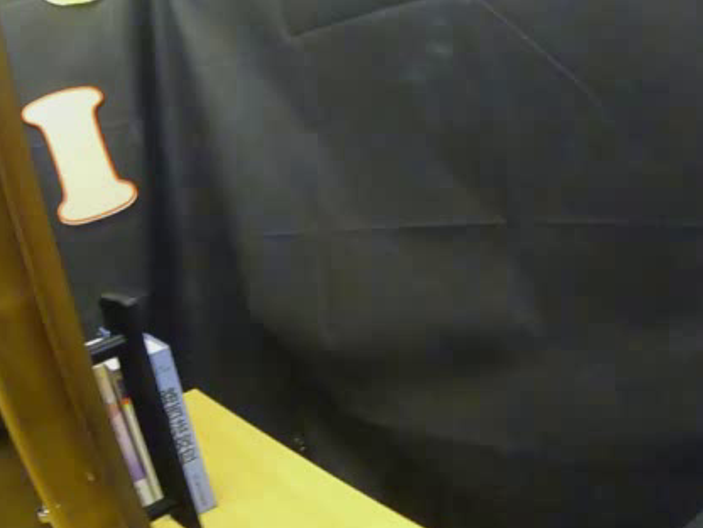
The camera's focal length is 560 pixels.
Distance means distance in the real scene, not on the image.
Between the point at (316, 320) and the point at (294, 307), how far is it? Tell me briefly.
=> Looks like 5.3 cm.
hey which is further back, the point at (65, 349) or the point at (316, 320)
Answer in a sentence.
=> My answer is the point at (316, 320).
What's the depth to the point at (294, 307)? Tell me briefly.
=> Close to 91.7 cm.
